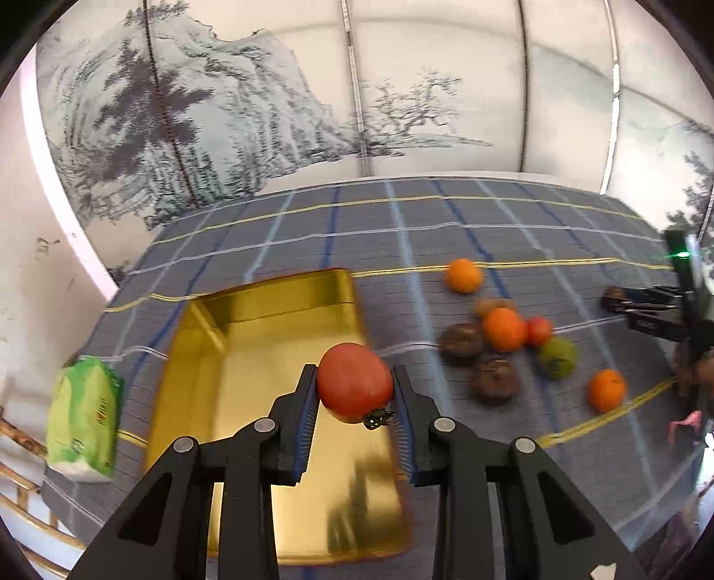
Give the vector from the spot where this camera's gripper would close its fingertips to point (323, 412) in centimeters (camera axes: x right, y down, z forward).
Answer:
(-2.5, 5.4, 8.0)

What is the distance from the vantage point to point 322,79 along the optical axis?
507 mm

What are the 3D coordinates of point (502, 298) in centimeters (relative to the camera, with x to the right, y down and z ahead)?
(16.2, -0.5, 27.3)

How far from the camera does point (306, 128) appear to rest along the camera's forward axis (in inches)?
23.41

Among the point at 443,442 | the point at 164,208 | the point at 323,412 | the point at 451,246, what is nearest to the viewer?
the point at 443,442

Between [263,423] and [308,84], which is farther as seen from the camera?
[308,84]

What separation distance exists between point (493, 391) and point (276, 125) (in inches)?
28.17

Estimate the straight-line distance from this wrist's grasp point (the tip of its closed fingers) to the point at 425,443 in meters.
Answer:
0.066

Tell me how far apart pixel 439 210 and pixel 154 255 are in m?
0.571

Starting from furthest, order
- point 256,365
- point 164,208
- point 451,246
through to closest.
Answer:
point 164,208 > point 451,246 > point 256,365

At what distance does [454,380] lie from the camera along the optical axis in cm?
21.3

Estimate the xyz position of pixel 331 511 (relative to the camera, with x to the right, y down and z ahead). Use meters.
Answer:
(-0.017, 0.145, 0.151)

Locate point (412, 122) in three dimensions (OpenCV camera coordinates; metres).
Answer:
(0.152, -0.480, 0.607)

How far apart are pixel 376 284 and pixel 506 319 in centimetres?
14.9

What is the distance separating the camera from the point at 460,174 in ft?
1.871

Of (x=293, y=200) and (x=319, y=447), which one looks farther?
(x=293, y=200)

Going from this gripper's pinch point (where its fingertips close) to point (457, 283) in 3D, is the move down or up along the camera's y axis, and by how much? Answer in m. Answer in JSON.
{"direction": "up", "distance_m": 0.055}

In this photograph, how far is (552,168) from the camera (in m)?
0.662

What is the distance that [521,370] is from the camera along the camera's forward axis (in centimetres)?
20.6

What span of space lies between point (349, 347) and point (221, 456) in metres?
0.063

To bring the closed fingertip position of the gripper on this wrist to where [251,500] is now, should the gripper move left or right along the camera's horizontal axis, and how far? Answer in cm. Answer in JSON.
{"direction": "left", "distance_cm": 2.2}

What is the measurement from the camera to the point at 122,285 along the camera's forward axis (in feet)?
1.311

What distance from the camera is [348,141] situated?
0.638m

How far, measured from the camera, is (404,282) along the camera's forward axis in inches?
12.07

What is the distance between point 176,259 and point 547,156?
1.059 metres

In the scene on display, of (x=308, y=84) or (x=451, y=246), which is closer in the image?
(x=451, y=246)

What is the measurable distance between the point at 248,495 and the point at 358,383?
5.5 cm
